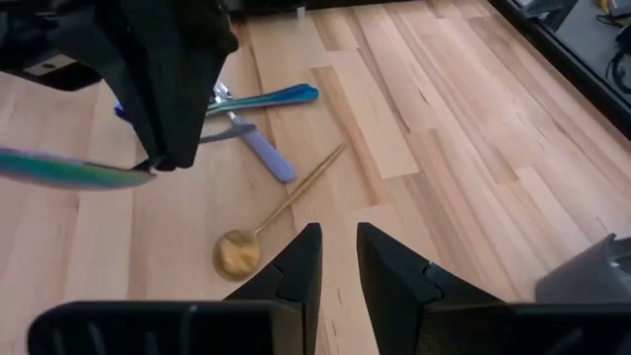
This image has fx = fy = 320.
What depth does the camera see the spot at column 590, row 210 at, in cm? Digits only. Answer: 30.1
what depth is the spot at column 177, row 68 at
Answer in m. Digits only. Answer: 0.147
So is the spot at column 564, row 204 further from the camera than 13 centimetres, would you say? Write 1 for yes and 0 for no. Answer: 1
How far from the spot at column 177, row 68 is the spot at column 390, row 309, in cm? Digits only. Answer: 13.6
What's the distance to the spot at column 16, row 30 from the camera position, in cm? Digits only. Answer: 16.7
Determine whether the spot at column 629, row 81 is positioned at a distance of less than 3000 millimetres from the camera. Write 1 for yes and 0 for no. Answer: 1
